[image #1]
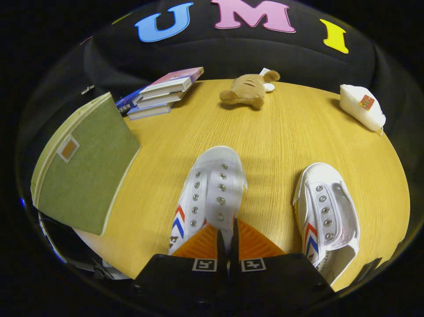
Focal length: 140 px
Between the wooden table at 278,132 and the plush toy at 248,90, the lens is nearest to the wooden table.
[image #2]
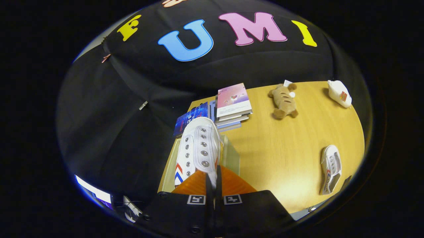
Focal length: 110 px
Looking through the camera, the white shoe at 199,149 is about 146 millimetres away.
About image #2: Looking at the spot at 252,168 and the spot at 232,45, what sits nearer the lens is the spot at 252,168.
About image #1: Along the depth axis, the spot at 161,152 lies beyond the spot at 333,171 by 149 millimetres.
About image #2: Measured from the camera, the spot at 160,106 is 922 millimetres away.
